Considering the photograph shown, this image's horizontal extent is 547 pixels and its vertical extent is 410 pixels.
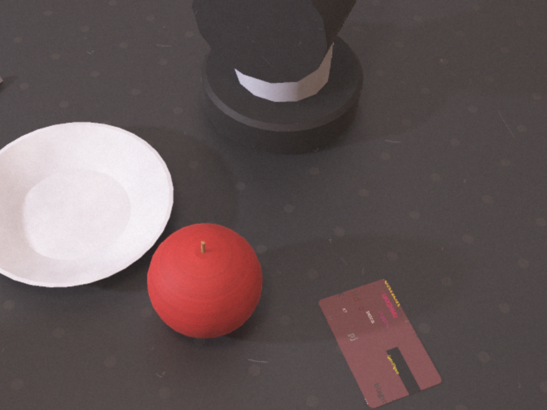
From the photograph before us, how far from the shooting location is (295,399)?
506 mm

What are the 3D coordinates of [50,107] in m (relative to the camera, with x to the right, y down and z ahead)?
(-0.190, -0.083, 0.652)

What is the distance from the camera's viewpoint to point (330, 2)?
521 mm

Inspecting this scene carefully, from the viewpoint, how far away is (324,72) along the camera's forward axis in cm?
61.7

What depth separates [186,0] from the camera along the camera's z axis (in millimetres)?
742

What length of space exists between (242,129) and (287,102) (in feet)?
0.140

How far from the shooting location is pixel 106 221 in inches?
22.80

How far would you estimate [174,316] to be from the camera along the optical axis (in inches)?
19.21

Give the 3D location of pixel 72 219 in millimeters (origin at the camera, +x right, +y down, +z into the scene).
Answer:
(-153, 11, 579)

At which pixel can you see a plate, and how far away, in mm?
(68, 204), 587 mm

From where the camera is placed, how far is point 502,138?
0.651m

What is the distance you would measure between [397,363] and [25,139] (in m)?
0.331

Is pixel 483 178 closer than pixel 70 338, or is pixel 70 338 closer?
pixel 70 338

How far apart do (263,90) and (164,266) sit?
0.625ft

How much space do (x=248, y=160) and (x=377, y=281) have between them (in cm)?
14.7

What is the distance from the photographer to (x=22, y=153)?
23.56 inches

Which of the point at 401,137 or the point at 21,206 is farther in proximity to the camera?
the point at 401,137

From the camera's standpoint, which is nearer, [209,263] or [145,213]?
[209,263]

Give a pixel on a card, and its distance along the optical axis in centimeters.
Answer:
(378,343), 53.2 centimeters
